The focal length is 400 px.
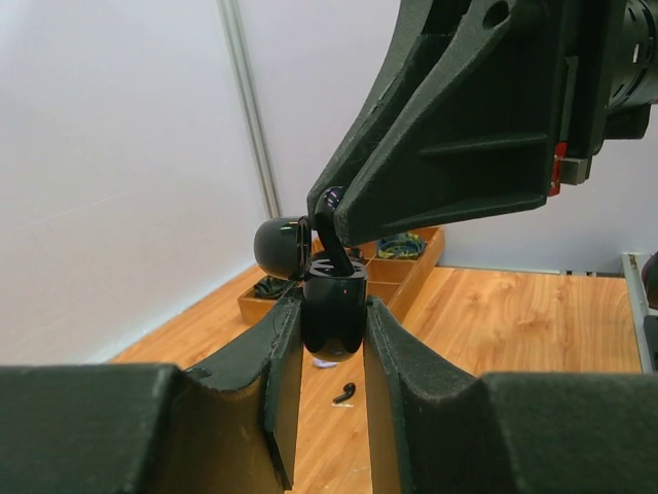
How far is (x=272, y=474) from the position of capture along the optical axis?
0.08 metres

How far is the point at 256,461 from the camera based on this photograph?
65mm

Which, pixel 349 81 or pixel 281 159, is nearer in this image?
pixel 349 81

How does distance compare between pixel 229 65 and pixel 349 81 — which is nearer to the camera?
pixel 349 81

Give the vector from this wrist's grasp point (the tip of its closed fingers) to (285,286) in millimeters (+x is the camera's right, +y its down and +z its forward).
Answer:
(-82, 40, 512)

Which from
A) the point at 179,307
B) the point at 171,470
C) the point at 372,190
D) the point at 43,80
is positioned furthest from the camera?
the point at 179,307

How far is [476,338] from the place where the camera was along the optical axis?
0.54 m

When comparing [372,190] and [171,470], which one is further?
[372,190]

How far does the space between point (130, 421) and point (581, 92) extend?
16.0 cm

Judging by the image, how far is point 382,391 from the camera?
0.260 ft

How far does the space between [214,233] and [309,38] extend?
0.45 metres

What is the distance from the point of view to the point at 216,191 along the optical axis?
865 millimetres

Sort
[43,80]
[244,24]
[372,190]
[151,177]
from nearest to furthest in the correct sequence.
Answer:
[372,190] < [43,80] < [151,177] < [244,24]

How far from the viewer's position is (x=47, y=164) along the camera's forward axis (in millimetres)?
582

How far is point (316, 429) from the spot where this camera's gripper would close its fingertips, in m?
0.34

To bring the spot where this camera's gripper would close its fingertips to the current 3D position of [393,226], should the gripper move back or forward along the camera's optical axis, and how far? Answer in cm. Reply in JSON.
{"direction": "back", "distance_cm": 2.3}

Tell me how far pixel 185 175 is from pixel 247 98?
25.0cm

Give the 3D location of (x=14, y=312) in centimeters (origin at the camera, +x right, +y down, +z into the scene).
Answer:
(-45.1, 8.7, 55.8)

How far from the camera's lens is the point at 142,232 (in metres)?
0.72

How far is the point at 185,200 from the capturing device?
799mm

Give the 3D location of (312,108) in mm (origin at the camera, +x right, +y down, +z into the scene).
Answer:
(-51, -307, 867)

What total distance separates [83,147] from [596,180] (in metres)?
0.83

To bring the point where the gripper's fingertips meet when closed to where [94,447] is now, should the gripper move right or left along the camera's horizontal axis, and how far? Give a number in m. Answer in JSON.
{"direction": "left", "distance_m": 0.017}

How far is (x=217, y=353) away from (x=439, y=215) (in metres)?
0.08

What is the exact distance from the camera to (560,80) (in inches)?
5.02

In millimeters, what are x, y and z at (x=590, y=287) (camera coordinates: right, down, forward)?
(389, 56, 606)

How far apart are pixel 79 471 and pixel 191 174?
0.84 meters
